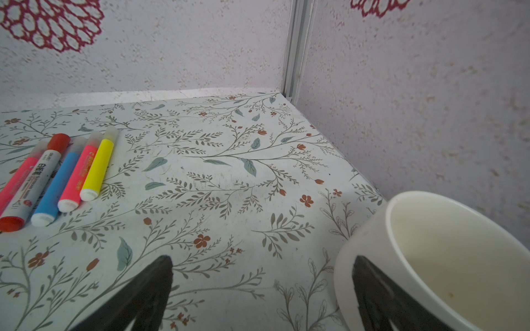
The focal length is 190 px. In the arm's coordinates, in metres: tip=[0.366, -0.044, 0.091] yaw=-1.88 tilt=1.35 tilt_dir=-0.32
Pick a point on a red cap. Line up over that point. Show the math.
Red cap: at (59, 141)
Going straight down, the gripper lands at: (257, 315)
Error right in the picture ~ -0.277 m
Error up in the picture ~ 0.176 m
Picture right, in the arm's axes = (cos(yaw), sin(yaw)) = (cos(-1.88), sin(-1.88)) = (-0.304, -0.953)
Picture up, in the arm's axes = (-sin(yaw), cos(yaw)) = (0.953, -0.304)
Move = error right * picture right + error up * picture up = -0.277 * (-0.304, -0.953) + 0.176 * (0.953, -0.304) = (0.252, 0.210) m
Target = tip + move = (0.366, -0.044) + (0.252, 0.210) = (0.618, 0.166) m
Length of the move = sqrt(0.252**2 + 0.210**2) = 0.328 m
Lined up already (within 0.02 m)? 0.328 >= 0.02, so no
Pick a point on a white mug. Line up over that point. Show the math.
White mug: at (444, 252)
Going straight down, the gripper lands at: (257, 315)
Error right in the picture ~ 0.139 m
Error up in the picture ~ 0.025 m
Picture right, in the arm's axes = (cos(yaw), sin(yaw)) = (cos(-1.88), sin(-1.88)) = (-0.304, -0.953)
Picture up, in the arm's axes = (-sin(yaw), cos(yaw)) = (0.953, -0.304)
Move = error right * picture right + error up * picture up = 0.139 * (-0.304, -0.953) + 0.025 * (0.953, -0.304) = (-0.018, -0.140) m
Target = tip + move = (0.366, -0.044) + (-0.018, -0.140) = (0.348, -0.184) m
Length of the move = sqrt((-0.018)**2 + (-0.140)**2) = 0.141 m
Lined up already (within 0.02 m)? 0.141 >= 0.02, so no
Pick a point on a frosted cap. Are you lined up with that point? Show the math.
Frosted cap: at (111, 133)
Going straight down, the gripper lands at: (257, 315)
Error right in the picture ~ -0.226 m
Error up in the picture ~ 0.205 m
Picture right, in the arm's axes = (cos(yaw), sin(yaw)) = (cos(-1.88), sin(-1.88)) = (-0.304, -0.953)
Picture up, in the arm's axes = (-sin(yaw), cos(yaw)) = (0.953, -0.304)
Move = error right * picture right + error up * picture up = -0.226 * (-0.304, -0.953) + 0.205 * (0.953, -0.304) = (0.264, 0.153) m
Target = tip + move = (0.366, -0.044) + (0.264, 0.153) = (0.630, 0.109) m
Length of the move = sqrt(0.264**2 + 0.153**2) = 0.305 m
Lined up (within 0.02 m)? 0.305 >= 0.02, so no
